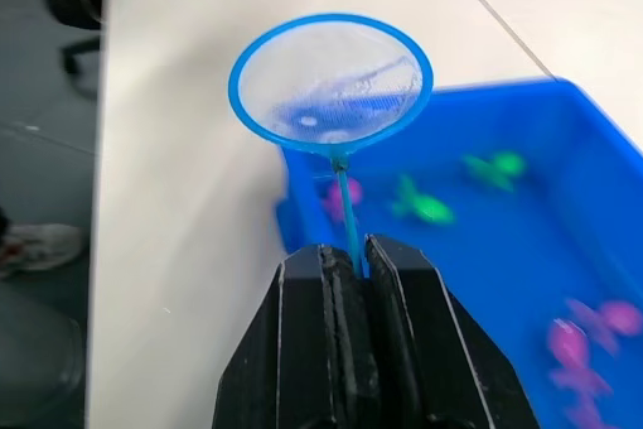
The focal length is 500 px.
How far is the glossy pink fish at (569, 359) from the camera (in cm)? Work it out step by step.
Actual span ≈ 3.7 cm
Edges: (552, 322), (585, 394)
Apparent span = √((585 − 552)² + (394 − 322)²) = 79 px
Distance from the camera = focal length × actual span ÷ apparent span = 500 × 3.7 ÷ 79 = 23.4 cm
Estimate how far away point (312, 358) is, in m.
0.063
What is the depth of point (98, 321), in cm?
26.3
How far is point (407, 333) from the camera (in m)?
0.065
